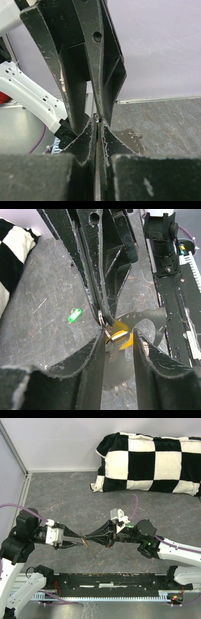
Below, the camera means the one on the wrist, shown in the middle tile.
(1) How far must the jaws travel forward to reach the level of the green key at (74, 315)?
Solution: The green key at (74, 315) is 25.9 cm ahead.
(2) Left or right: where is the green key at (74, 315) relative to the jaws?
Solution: left
